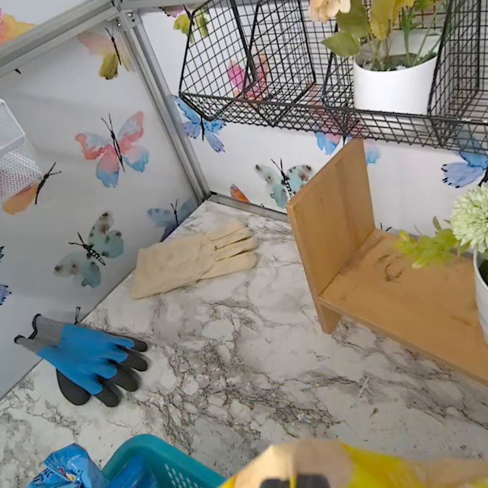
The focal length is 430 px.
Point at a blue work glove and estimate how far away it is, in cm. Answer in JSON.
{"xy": [97, 358], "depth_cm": 67.1}
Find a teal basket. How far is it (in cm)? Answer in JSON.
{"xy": [187, 478], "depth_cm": 43.3}
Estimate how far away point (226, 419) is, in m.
0.574
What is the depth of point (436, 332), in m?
0.501
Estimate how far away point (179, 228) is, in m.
0.901
